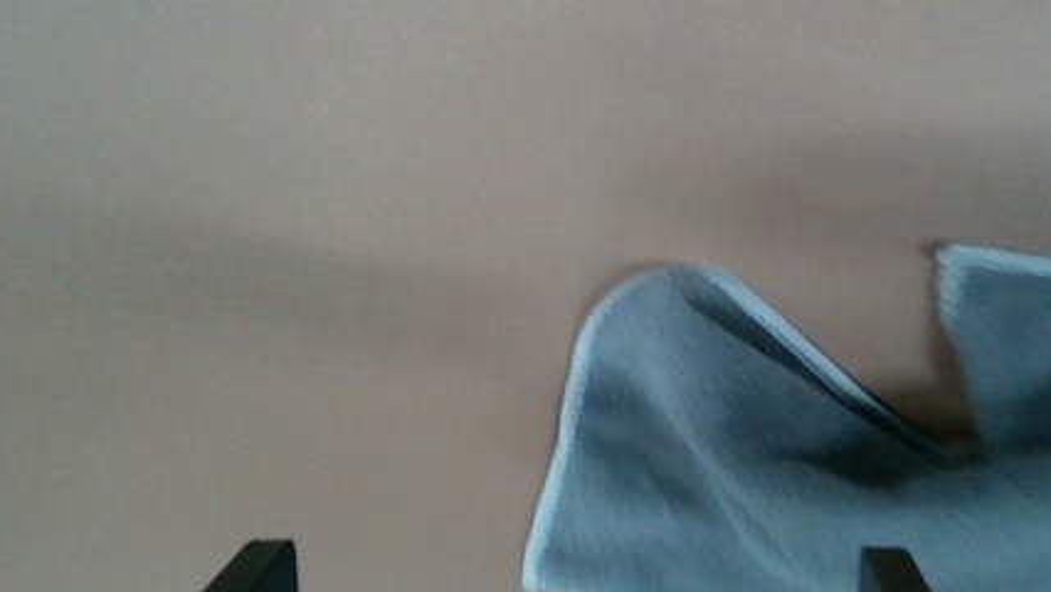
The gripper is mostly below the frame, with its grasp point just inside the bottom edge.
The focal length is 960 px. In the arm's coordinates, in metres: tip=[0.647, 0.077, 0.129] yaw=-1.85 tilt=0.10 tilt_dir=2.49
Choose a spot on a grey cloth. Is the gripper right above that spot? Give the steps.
Grey cloth: pixel (729, 469)
Spot straight below the gripper: (626, 326)
Gap right in the picture ≈ 0.030 m
Gap up in the picture ≈ -0.039 m
Picture right, in the arm's axes = (cos(yaw), sin(yaw)) = (cos(-1.85), sin(-1.85)) = (-0.276, -0.961)
Picture up, in the arm's axes = (-sin(yaw), cos(yaw)) = (0.961, -0.276)
Move = gap right × picture right + gap up × picture up = 0.030 × (-0.276, -0.961) + (-0.039) × (0.961, -0.276) = (-0.046, -0.018) m
Target = tip + move = (0.647, 0.077) + (-0.046, -0.018) = (0.601, 0.059) m
Length of the move = √((-0.046)² + (-0.018)²) = 0.049 m
Lined up (within 0.02 m)? 0.049 ≥ 0.02, so no
